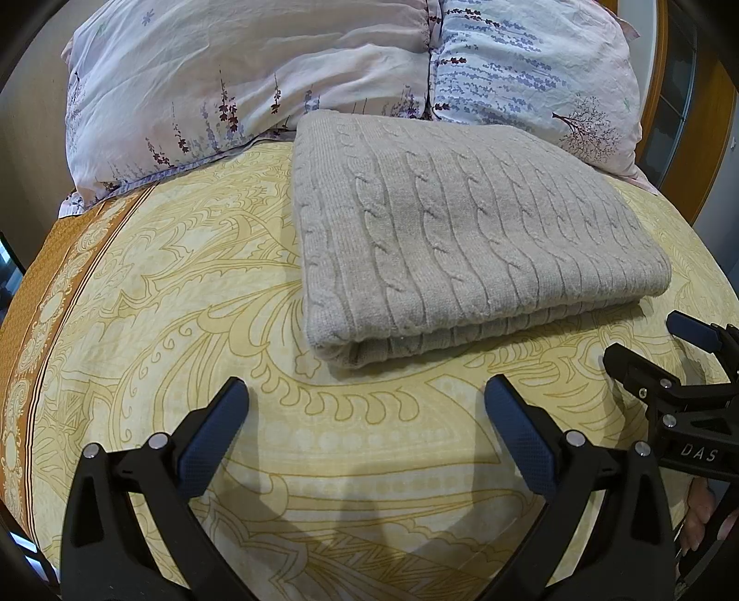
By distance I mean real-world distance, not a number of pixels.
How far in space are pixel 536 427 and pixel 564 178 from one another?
0.17m

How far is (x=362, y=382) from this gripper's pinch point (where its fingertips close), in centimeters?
2.0

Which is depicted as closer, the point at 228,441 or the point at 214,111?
the point at 228,441

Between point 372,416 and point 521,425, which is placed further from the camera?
point 372,416

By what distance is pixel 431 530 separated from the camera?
7.4cm

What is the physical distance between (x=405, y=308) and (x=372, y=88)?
10.61 inches

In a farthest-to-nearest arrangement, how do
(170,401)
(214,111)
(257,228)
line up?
(214,111)
(257,228)
(170,401)

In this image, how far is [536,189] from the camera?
0.441 feet

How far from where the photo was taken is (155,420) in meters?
0.09

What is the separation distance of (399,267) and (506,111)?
0.953 feet

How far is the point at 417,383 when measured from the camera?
0.11 m

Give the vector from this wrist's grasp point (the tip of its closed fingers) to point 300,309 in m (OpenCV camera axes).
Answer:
(-0.032, -0.031, 0.002)

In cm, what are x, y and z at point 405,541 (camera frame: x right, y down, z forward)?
(1.3, 8.4, 7.2)

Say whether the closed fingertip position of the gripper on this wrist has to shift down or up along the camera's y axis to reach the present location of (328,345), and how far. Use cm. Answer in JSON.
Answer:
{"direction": "up", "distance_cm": 2.0}

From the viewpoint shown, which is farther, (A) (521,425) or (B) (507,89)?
(B) (507,89)

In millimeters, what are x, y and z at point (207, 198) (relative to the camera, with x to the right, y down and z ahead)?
(-144, -92, 211)

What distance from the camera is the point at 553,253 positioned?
4.35 inches

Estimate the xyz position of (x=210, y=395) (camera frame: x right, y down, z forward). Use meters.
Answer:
(-0.068, 0.041, 0.103)

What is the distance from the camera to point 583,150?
26.9 cm

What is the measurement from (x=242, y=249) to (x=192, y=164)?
0.22 meters

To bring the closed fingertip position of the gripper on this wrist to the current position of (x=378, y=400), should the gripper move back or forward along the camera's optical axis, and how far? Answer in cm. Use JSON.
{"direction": "back", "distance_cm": 2.4}

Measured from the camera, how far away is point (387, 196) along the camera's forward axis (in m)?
0.12

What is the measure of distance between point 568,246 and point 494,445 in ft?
0.34

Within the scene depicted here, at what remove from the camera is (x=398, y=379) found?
0.367 feet

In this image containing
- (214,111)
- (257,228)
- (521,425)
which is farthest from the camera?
(214,111)

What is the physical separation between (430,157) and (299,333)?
108 mm

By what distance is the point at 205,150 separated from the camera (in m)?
0.25
